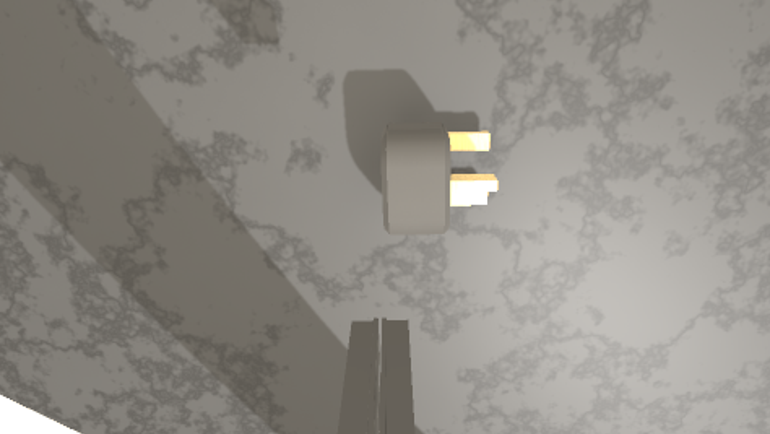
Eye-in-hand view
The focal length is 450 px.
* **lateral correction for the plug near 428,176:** right
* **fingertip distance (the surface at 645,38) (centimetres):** 14.5
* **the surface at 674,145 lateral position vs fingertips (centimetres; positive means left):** -11.3
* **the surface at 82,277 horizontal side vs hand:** left
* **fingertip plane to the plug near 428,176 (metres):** 0.060
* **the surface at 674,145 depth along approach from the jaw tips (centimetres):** 9.1
